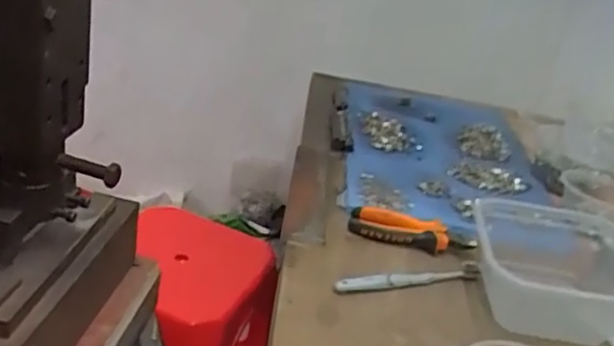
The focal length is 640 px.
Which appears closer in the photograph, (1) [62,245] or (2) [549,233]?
(1) [62,245]

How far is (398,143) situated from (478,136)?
0.545 feet

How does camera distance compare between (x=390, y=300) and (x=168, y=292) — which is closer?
(x=390, y=300)

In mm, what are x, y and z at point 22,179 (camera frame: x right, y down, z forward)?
(-222, 5, 497)

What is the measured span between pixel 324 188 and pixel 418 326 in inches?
9.23

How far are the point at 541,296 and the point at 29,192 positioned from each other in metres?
0.469

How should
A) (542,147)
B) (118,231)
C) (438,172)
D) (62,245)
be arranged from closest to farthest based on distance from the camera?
(62,245), (118,231), (438,172), (542,147)

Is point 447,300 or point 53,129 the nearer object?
point 53,129

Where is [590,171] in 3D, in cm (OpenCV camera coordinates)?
(42.3, -0.3, 95.0)

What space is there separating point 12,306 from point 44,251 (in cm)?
7.9

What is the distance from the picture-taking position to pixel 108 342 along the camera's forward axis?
58.5 centimetres

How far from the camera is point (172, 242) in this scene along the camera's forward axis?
1095 mm

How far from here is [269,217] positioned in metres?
1.689

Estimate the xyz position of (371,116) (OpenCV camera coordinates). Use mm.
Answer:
(105, -92, 1039)

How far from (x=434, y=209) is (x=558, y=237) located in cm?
16.2

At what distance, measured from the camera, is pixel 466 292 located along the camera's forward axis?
69.1cm

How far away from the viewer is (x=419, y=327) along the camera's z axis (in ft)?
2.073

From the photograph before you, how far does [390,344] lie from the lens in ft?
1.957

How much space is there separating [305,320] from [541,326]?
0.240 metres

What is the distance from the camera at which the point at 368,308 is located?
2.102 feet

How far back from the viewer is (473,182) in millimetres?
919

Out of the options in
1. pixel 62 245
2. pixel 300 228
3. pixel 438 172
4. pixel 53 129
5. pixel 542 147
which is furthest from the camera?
pixel 542 147

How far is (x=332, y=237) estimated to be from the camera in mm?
731
